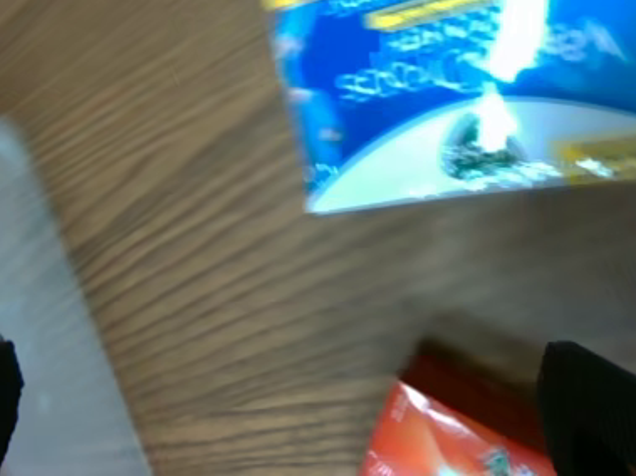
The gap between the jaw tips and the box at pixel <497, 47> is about 10.8 cm.
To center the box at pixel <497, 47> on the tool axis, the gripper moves 6.2 cm right and 4.0 cm up.
